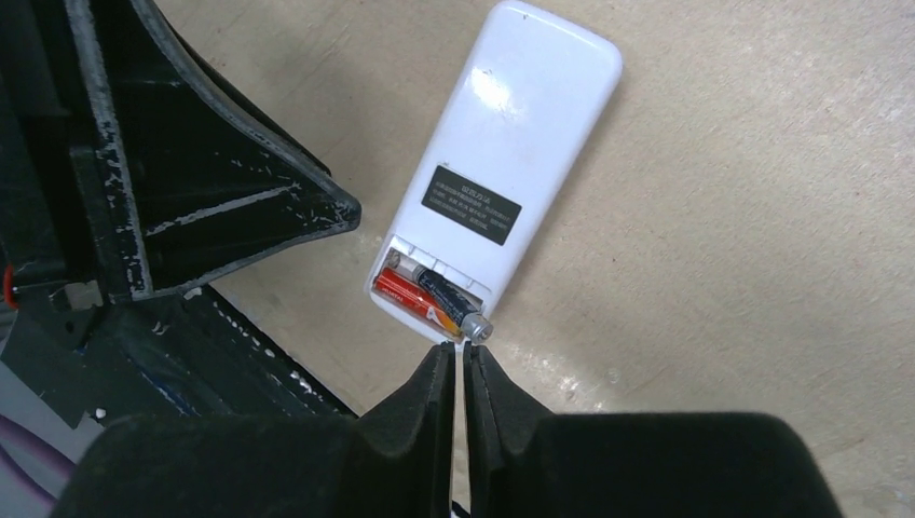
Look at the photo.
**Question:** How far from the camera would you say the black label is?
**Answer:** around 7.2 inches

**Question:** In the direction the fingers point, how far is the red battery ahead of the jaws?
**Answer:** around 1.9 inches

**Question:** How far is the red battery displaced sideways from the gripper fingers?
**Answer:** left by 1.2 inches

